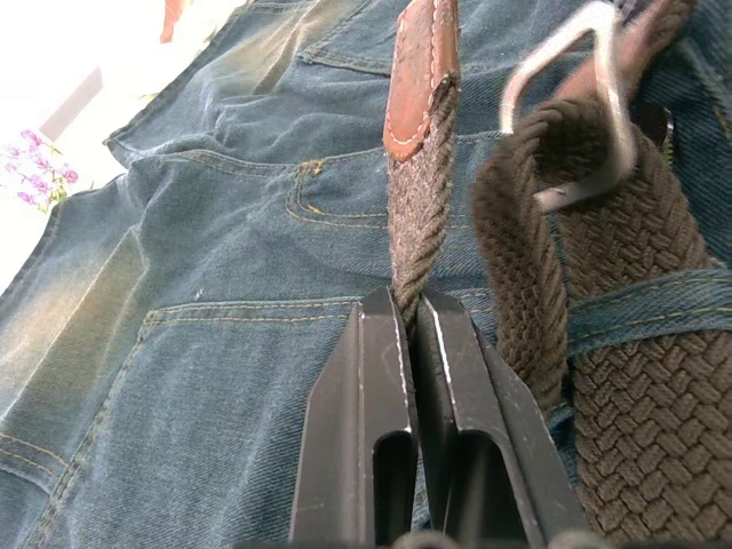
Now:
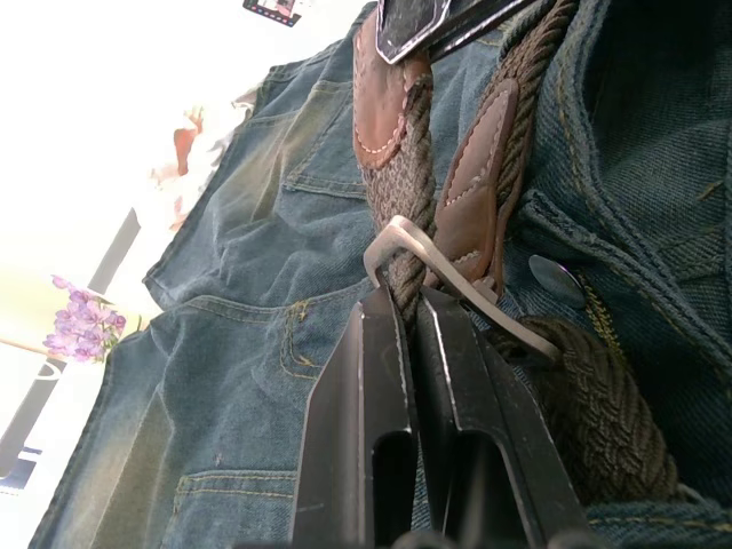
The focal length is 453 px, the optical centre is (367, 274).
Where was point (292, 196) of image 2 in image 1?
[308, 67]
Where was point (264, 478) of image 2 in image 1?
[255, 307]
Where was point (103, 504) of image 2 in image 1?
[42, 341]
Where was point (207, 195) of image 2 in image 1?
[191, 70]
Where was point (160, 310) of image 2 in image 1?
[125, 168]
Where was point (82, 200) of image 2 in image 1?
[27, 52]
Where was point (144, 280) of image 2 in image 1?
[106, 142]
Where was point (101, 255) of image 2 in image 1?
[40, 119]
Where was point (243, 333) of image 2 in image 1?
[234, 185]
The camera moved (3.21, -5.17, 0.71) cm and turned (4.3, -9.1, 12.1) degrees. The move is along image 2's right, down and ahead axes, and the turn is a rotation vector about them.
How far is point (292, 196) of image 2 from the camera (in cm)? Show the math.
Match in image 1: (308, 67)
Lens distortion: small
Corrected for the turn = (308, 67) rotated by (-4.3, 9.1, -12.1) degrees = (344, 118)
Disparity in y = 118 - 196 = -78 px
Pixels from centre = 118 - 274 = -156 px
Depth = (focal length * move down - pixels from centre * move ahead) / disparity = (453 * (-5.17) - (-156) * 0.71) / (-78) = (-2342.01 - (-110.76)) / (-78) = -2231.25 / (-78) = 28.6 cm
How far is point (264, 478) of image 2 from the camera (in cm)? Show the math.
Match in image 1: (255, 307)
Lens distortion: small
Corrected for the turn = (255, 307) rotated by (-4.3, 9.1, -12.1) degrees = (341, 355)
Disparity in y = 355 - 478 = -123 px
Pixels from centre = 355 - 274 = 81 px
Depth = (focal length * move down - pixels from centre * move ahead) / disparity = (453 * (-5.17) - 81 * 0.71) / (-123) = (-2342.01 - 57.51) / (-123) = -2399.52 / (-123) = 19.5 cm
